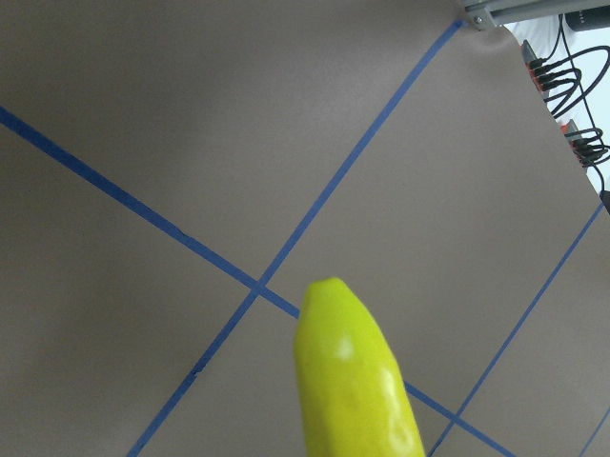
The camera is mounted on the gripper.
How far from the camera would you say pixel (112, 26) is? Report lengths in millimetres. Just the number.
336
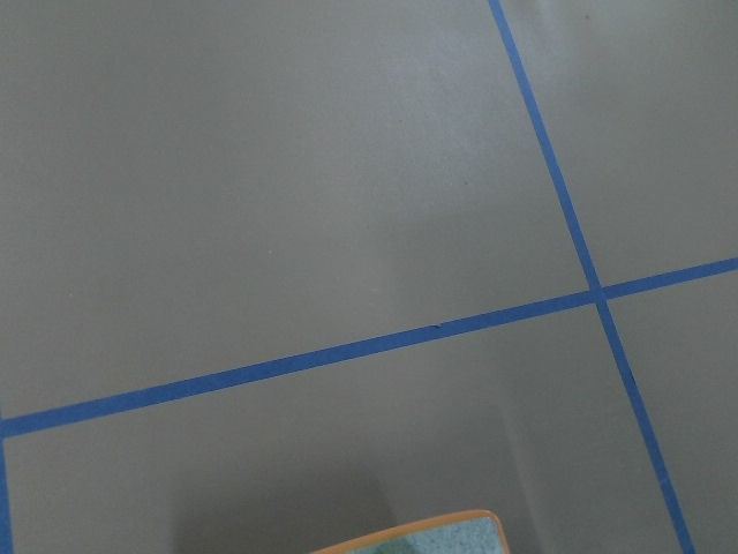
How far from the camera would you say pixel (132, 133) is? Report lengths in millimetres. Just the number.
359
